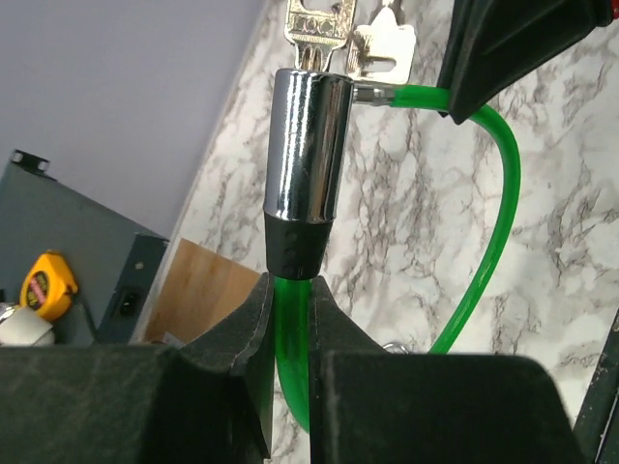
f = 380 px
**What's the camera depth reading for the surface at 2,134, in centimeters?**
49.0 cm

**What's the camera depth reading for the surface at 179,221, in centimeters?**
77.8 cm

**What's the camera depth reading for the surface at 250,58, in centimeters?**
78.1 cm

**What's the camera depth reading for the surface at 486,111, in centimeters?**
23.1 cm

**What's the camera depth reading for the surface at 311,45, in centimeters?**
9.1 cm

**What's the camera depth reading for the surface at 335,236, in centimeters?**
60.3 cm

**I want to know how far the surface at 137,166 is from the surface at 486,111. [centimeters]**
60.6 cm

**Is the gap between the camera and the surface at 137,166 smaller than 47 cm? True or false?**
False

